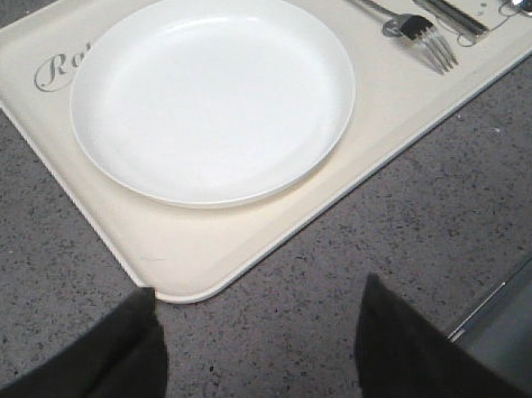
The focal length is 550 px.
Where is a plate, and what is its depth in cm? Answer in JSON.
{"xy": [213, 96], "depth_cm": 37.4}
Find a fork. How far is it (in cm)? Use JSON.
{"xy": [413, 26], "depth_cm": 39.3}
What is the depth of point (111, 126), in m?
0.363
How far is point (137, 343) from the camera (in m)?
0.098
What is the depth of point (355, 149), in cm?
34.7
